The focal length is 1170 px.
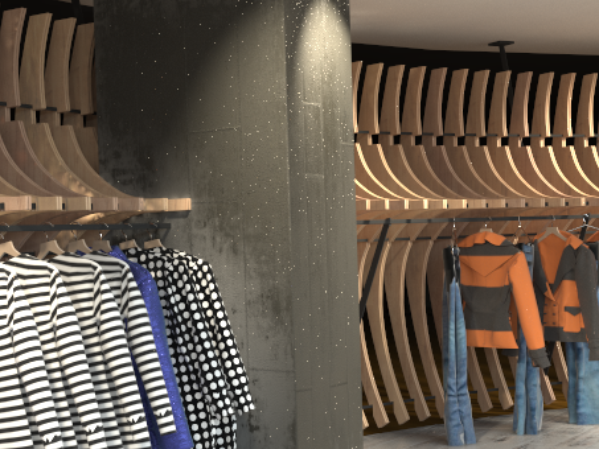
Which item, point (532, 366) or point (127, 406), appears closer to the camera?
point (127, 406)

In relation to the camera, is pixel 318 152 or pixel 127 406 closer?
pixel 127 406

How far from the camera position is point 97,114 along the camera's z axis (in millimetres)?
5870

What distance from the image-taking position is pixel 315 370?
5.45m

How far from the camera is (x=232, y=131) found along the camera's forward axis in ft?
17.9

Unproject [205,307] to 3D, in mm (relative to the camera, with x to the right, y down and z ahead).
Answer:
(-427, 376, 5314)

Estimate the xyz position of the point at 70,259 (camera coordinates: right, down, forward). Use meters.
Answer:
(-0.95, 0.14, 4.78)

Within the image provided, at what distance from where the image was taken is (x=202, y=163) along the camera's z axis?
218 inches

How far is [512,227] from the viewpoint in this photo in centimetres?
874

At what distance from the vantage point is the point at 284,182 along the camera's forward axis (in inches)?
209

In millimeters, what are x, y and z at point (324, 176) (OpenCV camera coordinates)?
(114, -227, 5584)

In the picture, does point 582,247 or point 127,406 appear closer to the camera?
point 127,406

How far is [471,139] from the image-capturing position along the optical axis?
346 inches

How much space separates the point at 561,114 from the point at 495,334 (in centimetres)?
221

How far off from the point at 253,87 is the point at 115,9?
93 centimetres

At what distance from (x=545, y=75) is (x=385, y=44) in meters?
1.20

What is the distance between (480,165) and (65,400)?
4.89 meters

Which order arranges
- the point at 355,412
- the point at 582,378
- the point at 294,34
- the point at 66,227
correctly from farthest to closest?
the point at 582,378, the point at 355,412, the point at 294,34, the point at 66,227

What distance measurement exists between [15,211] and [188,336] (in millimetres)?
934

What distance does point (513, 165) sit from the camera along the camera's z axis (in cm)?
875

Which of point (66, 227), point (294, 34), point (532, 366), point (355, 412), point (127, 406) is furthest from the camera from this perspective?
point (532, 366)

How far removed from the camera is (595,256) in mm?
8273

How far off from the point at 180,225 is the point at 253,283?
49 cm
